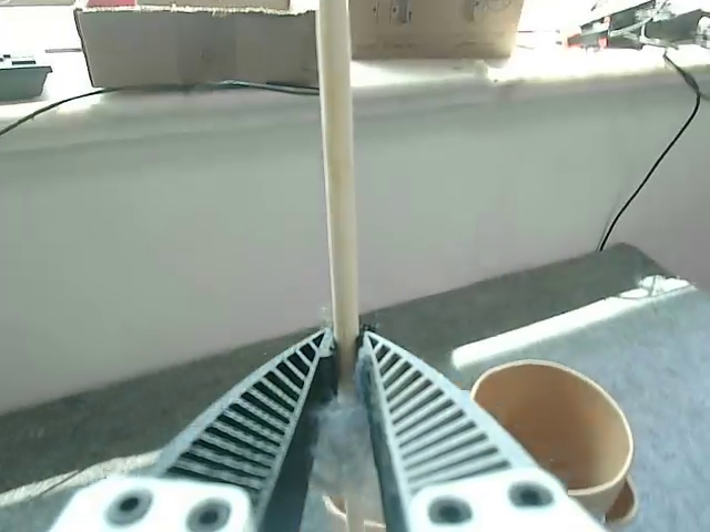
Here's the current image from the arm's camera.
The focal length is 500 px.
How much deeper does the point at 595,292 sit in the image than the point at 127,52 in centimetres? Digits only.
Answer:
30.4
What depth would a depth sensor at the camera report for the point at 364,462 in centimetres? Digits only.
Answer:
13.5
What's the straight distance from the point at 529,350 over to the point at 127,52 in centimetres? Digits only.
Answer:
46.4
From this vantage point, how far off is the point at 430,109 in centimetres? Digits only.
Answer:
49.1
Estimate the real-world distance between the point at 430,109 and the point at 595,292. In centimetres, please. Digits only.
Answer:
33.1
the depth at the point at 362,492 in centimetres? Digits only.
Answer:
13.9
how far between the point at 364,462 and the point at 362,492
In centimetres, please. Digits only.
Answer:
1.1
